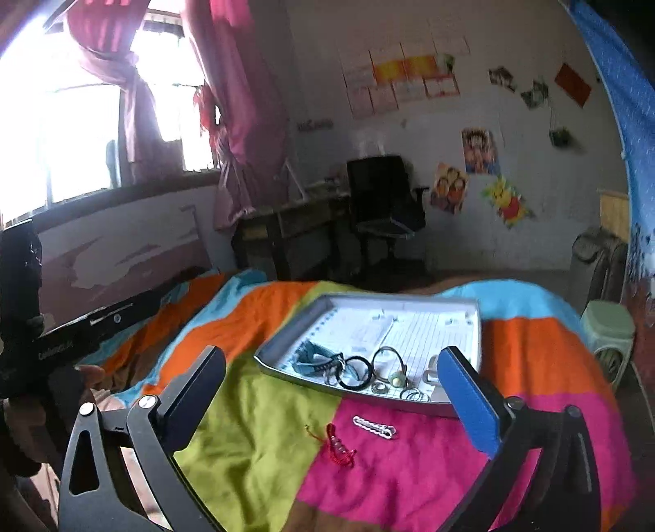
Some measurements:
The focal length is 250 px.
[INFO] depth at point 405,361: 36.4 centimeters
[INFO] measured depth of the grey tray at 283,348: 46.9 centimeters
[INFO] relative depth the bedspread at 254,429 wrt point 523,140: -99.3 centimeters
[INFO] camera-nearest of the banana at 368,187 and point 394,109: not in the image
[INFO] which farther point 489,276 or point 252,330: point 489,276
